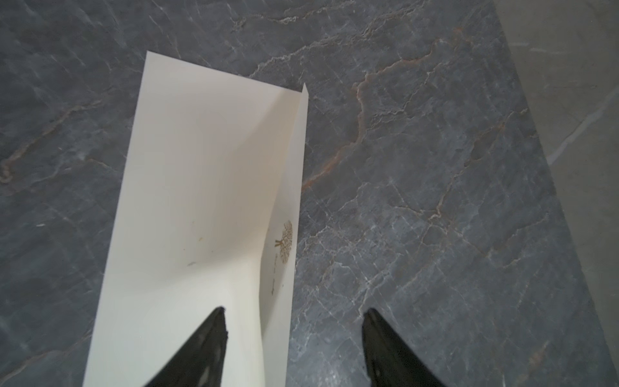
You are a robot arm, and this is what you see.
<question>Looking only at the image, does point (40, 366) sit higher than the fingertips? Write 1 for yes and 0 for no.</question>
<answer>0.</answer>
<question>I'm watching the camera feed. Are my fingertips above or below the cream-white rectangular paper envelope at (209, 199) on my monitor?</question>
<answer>Below.</answer>
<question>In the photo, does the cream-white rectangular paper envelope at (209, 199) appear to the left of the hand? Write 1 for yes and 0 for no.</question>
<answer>1</answer>
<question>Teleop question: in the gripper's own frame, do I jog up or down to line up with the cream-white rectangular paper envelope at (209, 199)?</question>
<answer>Up.</answer>
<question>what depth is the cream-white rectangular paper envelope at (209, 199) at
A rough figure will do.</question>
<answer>14 cm.</answer>
